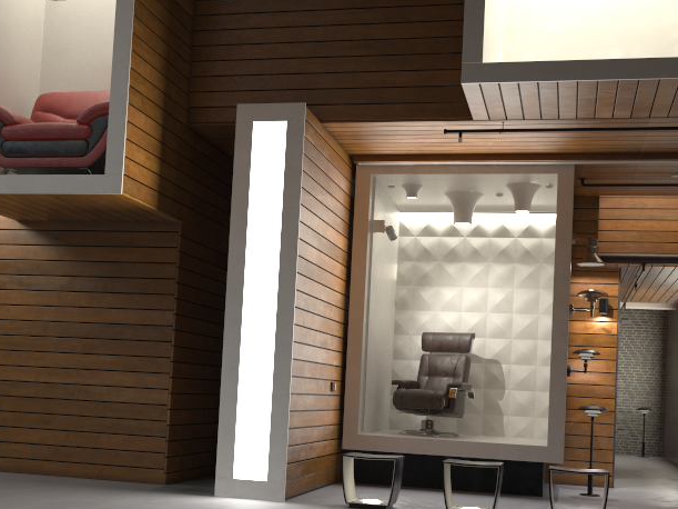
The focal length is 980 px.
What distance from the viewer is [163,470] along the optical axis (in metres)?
8.11

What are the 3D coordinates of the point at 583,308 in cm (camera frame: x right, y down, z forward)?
(260, 58, 1048)

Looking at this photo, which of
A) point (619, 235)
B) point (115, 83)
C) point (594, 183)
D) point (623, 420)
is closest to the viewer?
point (115, 83)

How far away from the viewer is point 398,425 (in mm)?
10647

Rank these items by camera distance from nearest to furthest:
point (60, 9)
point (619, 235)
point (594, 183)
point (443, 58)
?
point (443, 58) < point (60, 9) < point (594, 183) < point (619, 235)

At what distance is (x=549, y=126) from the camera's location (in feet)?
26.3

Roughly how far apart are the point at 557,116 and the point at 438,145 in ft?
4.34

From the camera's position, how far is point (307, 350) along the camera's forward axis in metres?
7.96

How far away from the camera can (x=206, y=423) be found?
9.02 metres

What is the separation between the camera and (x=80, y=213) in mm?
8245

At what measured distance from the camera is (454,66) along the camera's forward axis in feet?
26.4

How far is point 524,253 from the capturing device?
10.6 meters

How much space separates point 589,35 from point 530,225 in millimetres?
2536

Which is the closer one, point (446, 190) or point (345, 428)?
point (345, 428)

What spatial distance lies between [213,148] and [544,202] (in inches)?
139

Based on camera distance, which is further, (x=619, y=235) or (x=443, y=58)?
(x=619, y=235)

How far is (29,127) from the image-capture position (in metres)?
7.69

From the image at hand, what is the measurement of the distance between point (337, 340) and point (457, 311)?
2.16 metres

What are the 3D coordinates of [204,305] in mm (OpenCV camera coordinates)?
(-1225, 462, 8944)

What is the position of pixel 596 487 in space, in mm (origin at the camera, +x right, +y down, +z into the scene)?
(2684, 2421, 10124)

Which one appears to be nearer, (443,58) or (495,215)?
(443,58)

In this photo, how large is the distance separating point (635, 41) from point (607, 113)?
50.1 inches

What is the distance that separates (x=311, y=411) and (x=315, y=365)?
15.6 inches
